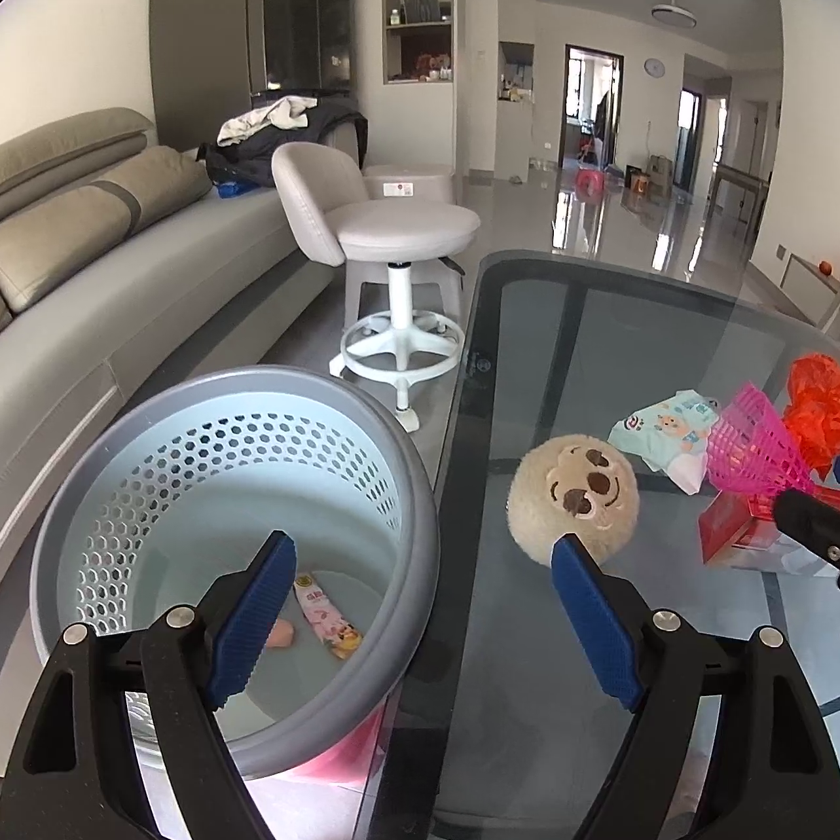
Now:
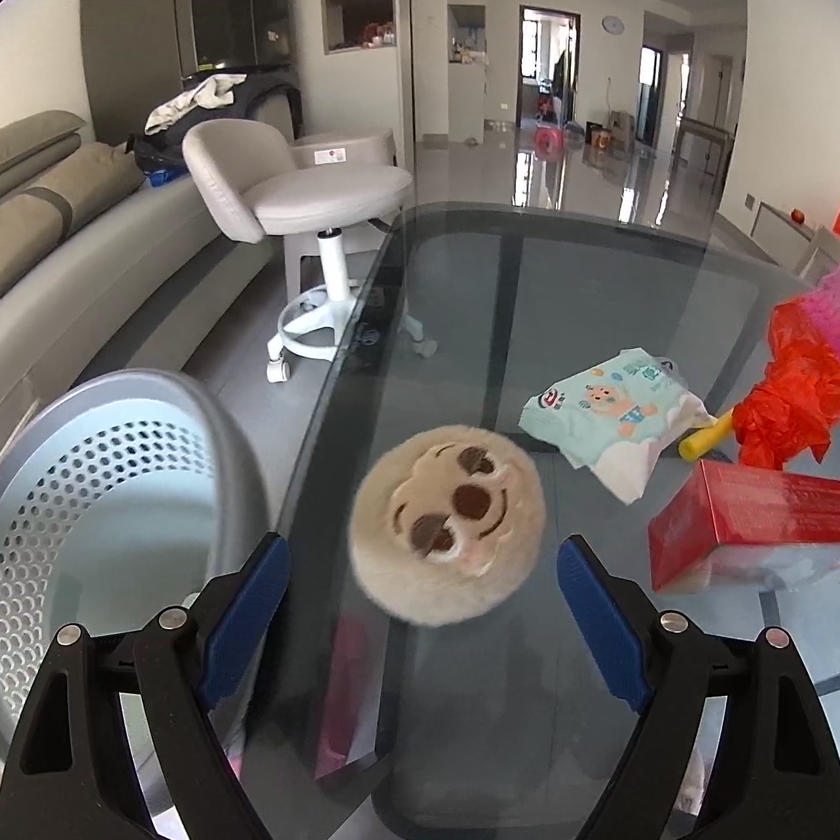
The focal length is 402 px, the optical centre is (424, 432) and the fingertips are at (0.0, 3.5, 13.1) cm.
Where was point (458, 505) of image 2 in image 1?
[591, 484]
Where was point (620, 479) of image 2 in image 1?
[684, 479]
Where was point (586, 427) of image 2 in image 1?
[659, 444]
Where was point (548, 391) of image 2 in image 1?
[631, 417]
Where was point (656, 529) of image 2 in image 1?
[705, 520]
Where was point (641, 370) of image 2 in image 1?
[695, 406]
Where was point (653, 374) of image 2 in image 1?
[703, 409]
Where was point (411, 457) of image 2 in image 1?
[554, 452]
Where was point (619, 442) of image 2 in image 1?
[682, 454]
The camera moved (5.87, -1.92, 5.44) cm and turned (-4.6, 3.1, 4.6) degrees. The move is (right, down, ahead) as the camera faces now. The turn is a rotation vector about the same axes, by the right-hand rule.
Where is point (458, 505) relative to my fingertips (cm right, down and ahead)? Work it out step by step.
In image 1: (591, 484)
Lens distortion: too large to triangulate
Depth by eye ~ 12.8 cm
Right of the camera = (x - centre x) * depth / focal length = (458 - 424) * 12.8 / 402 = 1.1 cm
Down from the camera = (y - centre y) * depth / focal length = (505 - 432) * 12.8 / 402 = 2.3 cm
Offset = (right, down, depth) - fingertips = (1.1, 2.3, 12.8) - (0.0, 3.5, 13.1) = (1.1, -1.2, -0.3) cm
If I closed now, would that point be between the fingertips? maybe
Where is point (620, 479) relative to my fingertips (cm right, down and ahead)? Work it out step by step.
In image 1: (684, 479)
Lens distortion: noticeable, but triangulation still works here
Without the rotation = (684, 479) rotated by (4.6, -3.1, -4.6) degrees = (655, 426)
Disparity in y = 426 - 479 = -53 px
Pixels from centre = 426 - 432 = -6 px
Depth = (focal length * move down - pixels from centre * move ahead) / disparity = (402 * (-1.92) - (-6) * 5.44) / (-53) = (-771.84 - (-32.64)) / (-53) = -739.2 / (-53) = 13.9 cm
Right of the camera ~ 7.5 cm
Down from the camera ~ 1.8 cm
Offset = (right, down, depth) - fingertips = (7.5, 1.8, 13.9) - (0.0, 3.5, 13.1) = (7.5, -1.7, 0.8) cm
If I closed now, would that point be between the fingertips? no
